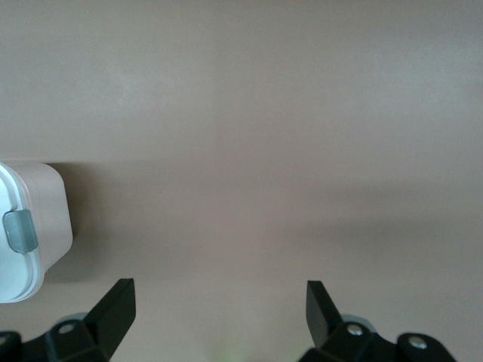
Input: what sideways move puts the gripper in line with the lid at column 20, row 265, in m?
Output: 0.329 meters left
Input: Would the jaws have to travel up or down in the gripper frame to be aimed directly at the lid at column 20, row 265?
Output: down
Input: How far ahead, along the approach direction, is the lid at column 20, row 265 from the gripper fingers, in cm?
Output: 27.5 centimeters
